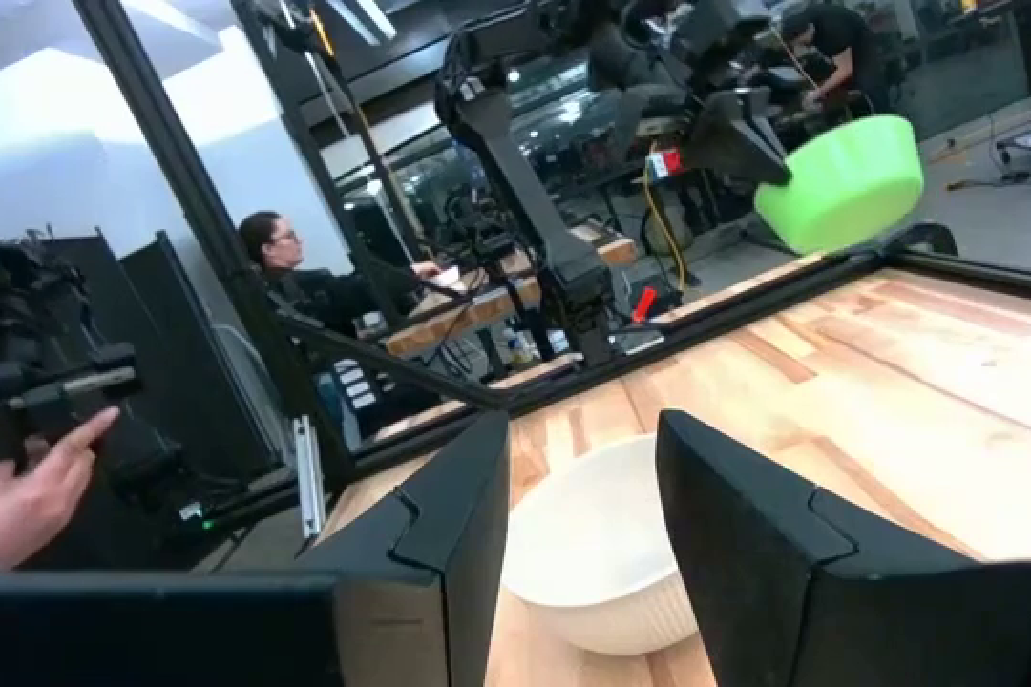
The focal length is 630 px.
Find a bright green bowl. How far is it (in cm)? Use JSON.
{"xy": [850, 193], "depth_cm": 41.5}
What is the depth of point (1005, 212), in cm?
298.4
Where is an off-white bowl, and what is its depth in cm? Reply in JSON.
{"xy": [590, 569], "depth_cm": 40.2}
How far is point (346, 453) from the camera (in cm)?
80.4
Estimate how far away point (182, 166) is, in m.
0.708
